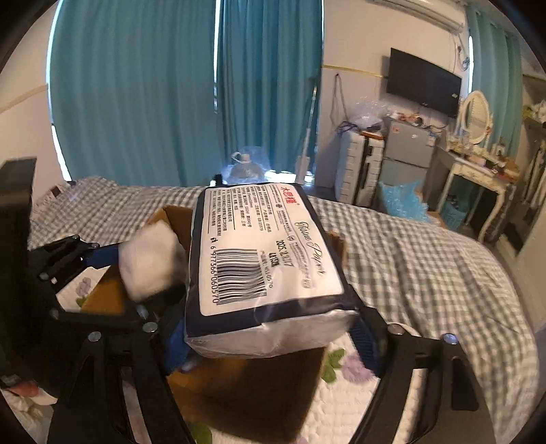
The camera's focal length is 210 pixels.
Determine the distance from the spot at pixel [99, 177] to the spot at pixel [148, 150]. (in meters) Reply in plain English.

The straight-line distance between the spot at pixel [99, 177] and the spot at pixel [148, 150] is 0.575 meters.

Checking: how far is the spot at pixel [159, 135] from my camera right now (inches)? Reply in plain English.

The range from the camera to the spot at pixel [159, 135] is 44.6 inches.

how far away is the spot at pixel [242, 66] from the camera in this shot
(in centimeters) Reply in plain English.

The camera is separated from the spot at pixel [242, 66] by 149.6 centimeters.

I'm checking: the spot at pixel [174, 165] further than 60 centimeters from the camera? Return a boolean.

True

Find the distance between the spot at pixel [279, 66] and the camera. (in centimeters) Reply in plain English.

Along the camera's viewing axis, the spot at pixel [279, 66] is 144.8 centimeters out.

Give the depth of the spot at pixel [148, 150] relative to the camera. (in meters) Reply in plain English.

Measured from the camera, the spot at pixel [148, 150] is 1.082 meters away.

